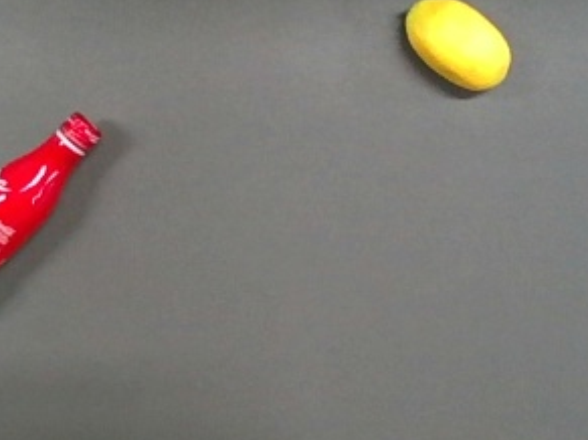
the point at x=302, y=61 to the point at x=411, y=332 straight line (cm)	21.9
distance from camera to the point at x=106, y=156 (cm)	58.1
the point at x=336, y=33 distance from lens (cm)	58.1
the point at x=291, y=59 distance from lens (cm)	58.1
distance from camera to the point at x=411, y=332 (cm)	61.4
depth reading for the point at x=481, y=75 (cm)	55.3
depth to the point at x=302, y=61 (cm)	58.2
the point at x=1, y=65 depth value (cm)	56.8
